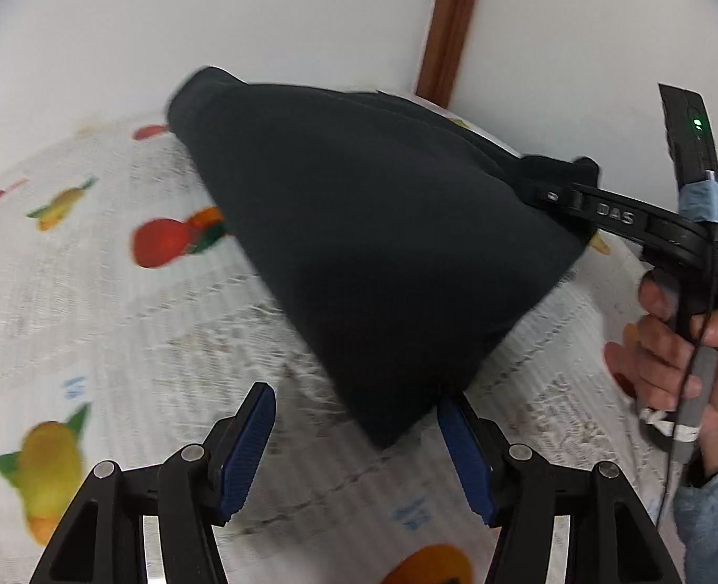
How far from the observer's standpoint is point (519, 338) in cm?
18.6

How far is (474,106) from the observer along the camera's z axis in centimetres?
52.0

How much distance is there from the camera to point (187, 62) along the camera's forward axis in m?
0.32

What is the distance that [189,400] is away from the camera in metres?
0.12

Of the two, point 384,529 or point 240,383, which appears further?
point 240,383

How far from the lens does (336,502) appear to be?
0.11 metres

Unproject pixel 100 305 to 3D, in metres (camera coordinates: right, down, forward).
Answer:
(-0.147, 0.006, 0.139)

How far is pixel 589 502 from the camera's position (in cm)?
5.2

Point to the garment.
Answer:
(388, 257)

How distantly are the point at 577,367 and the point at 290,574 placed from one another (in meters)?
0.21

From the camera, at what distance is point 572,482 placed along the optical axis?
6.0 centimetres

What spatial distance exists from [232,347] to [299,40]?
480 mm

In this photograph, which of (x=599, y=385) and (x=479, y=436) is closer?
(x=479, y=436)

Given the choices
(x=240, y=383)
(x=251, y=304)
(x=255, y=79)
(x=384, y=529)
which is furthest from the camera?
(x=255, y=79)

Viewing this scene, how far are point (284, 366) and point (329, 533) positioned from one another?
7.7 cm

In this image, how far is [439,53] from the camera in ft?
1.56

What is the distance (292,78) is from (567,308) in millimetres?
493

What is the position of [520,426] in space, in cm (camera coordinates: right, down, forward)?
(8.6, 7.1, 14.5)
